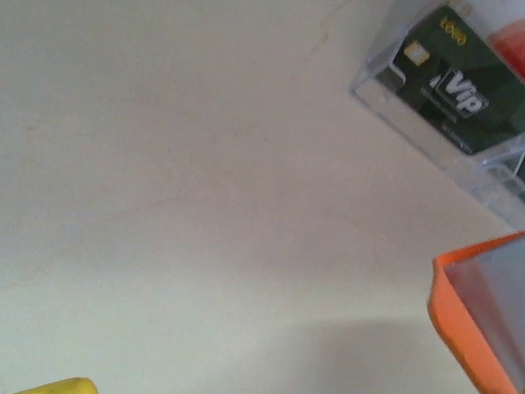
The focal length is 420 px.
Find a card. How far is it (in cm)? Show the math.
Location: (444, 73)
Endpoints: (432, 124), (499, 57)
Size in the image = sqrt((499 - 432)^2 + (124 - 57)^2) = 95 px
Physical size ≈ 5.2 cm
Depth = focal length * physical size / size in the image = 420 * 5.2 / 95 = 23.0 cm
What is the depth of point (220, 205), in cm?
19.2
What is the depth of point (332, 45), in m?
0.217
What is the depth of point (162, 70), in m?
0.181
